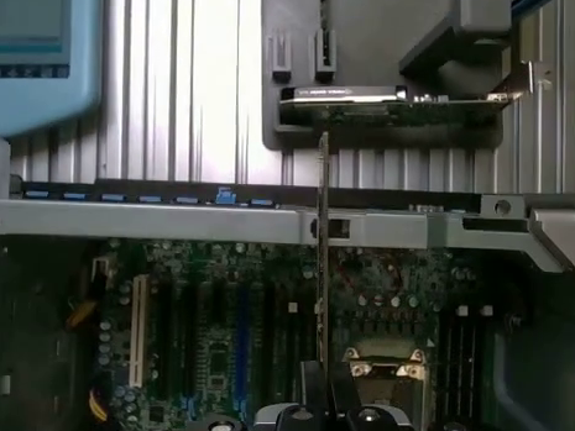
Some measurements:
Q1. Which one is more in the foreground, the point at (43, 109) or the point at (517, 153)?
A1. The point at (43, 109)

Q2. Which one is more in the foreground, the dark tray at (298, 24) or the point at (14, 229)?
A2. The point at (14, 229)

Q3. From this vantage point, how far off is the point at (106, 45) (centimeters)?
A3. Around 40.5 cm

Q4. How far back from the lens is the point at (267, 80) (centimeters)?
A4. Around 40.5 cm

